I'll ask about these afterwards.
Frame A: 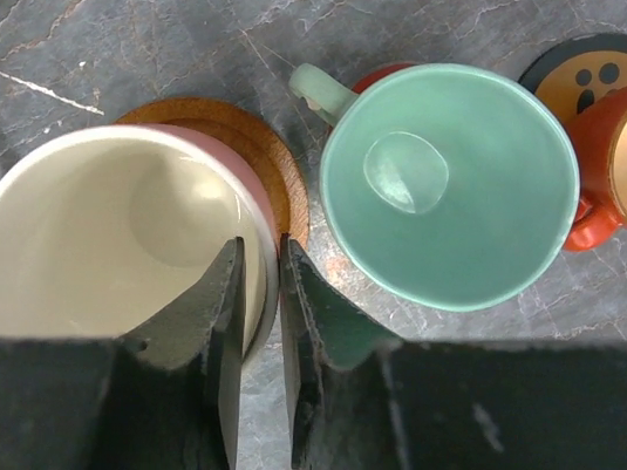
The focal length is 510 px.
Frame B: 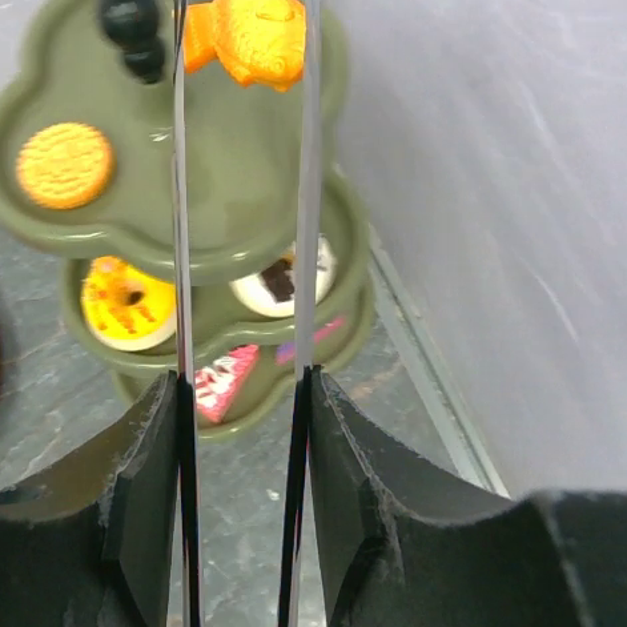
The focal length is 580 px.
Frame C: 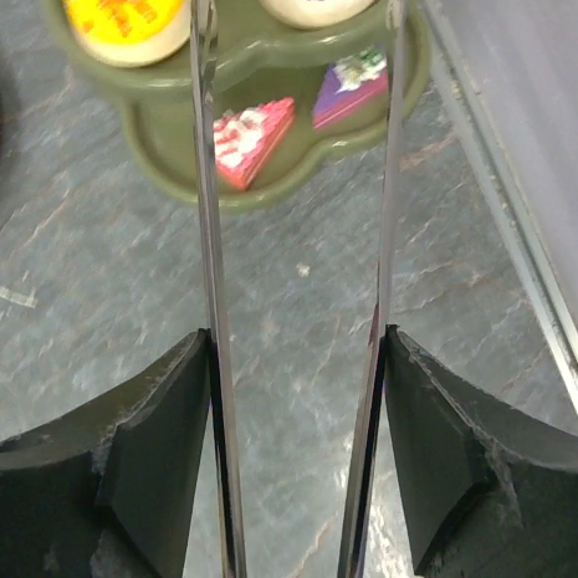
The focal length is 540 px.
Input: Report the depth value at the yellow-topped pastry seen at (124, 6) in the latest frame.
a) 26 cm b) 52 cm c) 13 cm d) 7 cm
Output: a
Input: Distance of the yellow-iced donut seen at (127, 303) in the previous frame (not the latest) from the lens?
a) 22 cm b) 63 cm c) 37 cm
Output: c
